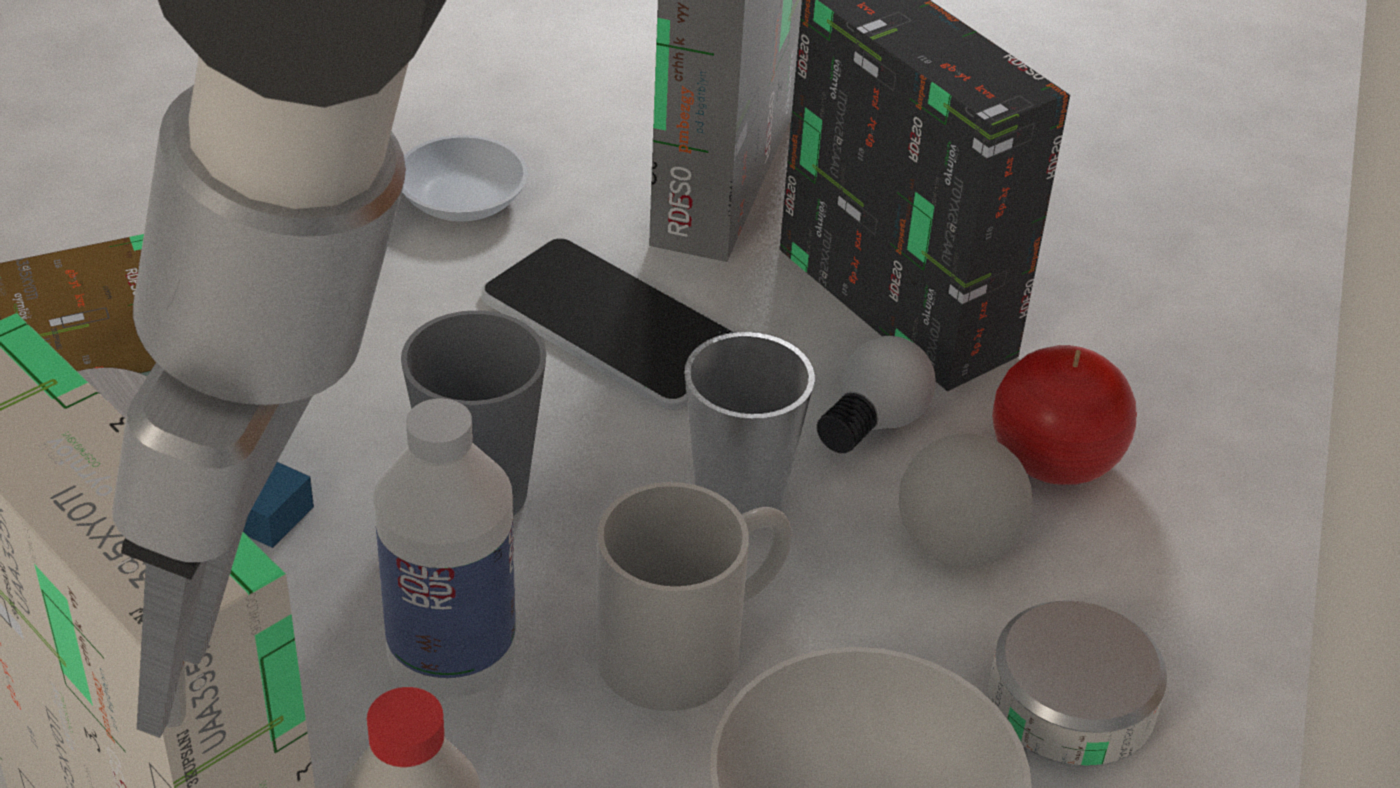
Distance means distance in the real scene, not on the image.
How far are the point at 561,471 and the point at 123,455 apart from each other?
0.616m

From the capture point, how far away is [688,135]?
1227 mm

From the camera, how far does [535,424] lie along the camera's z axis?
1.072 meters

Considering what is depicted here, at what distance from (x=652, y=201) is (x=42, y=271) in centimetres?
37.6

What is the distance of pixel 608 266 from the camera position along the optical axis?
1261mm

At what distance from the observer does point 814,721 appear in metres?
0.985

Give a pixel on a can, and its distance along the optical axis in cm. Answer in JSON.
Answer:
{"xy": [1078, 682], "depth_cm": 98.9}

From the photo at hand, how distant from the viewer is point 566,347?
3.958 ft

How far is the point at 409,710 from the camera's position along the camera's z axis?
798 millimetres

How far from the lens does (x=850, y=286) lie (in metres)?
1.241

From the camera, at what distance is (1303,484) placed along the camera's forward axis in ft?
3.783

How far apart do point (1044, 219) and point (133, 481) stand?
730 millimetres

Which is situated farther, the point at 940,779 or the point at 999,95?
the point at 999,95

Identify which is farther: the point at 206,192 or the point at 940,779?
the point at 940,779

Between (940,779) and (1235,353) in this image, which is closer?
(940,779)

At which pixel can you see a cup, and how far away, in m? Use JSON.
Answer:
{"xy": [740, 441], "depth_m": 1.050}

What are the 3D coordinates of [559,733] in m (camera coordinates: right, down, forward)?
(-0.069, 0.167, 0.996)

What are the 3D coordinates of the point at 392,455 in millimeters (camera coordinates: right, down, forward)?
(-173, 35, 1137)

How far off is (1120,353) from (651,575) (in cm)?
35.9
